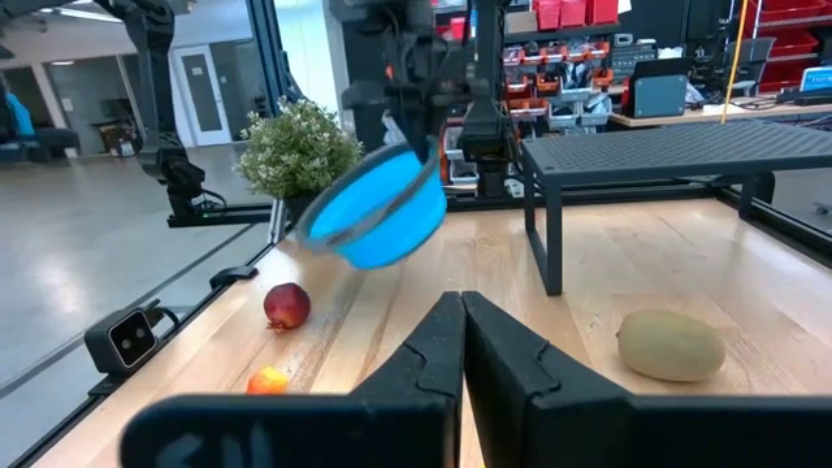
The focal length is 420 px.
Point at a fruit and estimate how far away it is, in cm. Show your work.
Location: (671, 349)
Edges: (664, 378), (677, 313)
Span in the image = sqrt((677 - 664)^2 + (378 - 313)^2) = 66 px
Actual span: about 5.0 cm
Depth = focal length * actual span / span in the image = 420 * 5.0 / 66 = 31.8 cm
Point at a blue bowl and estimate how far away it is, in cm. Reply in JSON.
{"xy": [388, 169], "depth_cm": 55.0}
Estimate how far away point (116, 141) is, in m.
4.60
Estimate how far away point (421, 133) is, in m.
0.50
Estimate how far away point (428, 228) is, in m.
0.46
